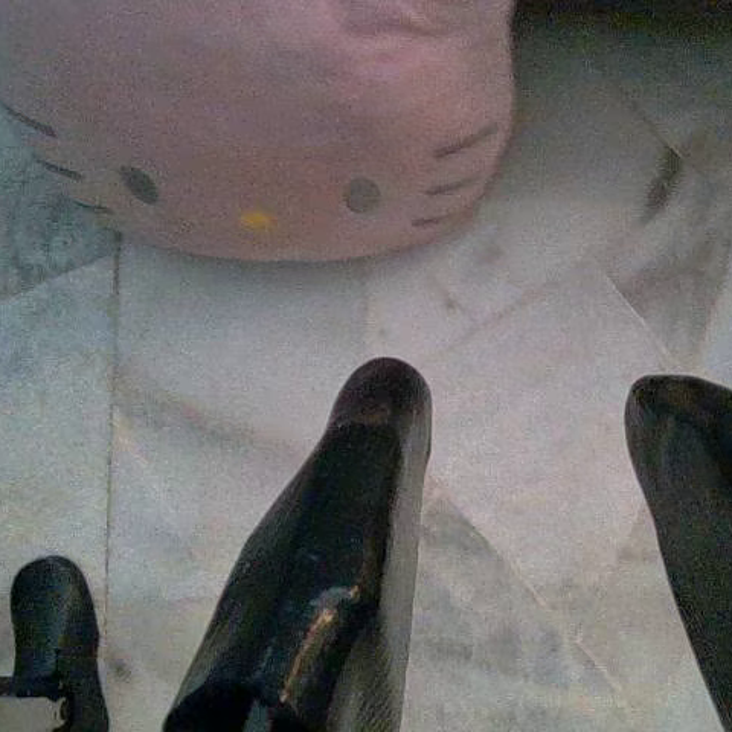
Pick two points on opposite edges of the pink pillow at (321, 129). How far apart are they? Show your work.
Physical span ≈ 40.9 cm
Edges: (22, 129), (508, 129)
Apparent span = 508 - 22 = 486 px
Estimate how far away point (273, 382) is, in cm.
65.5
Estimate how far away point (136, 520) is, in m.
0.630
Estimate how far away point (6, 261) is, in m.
0.658
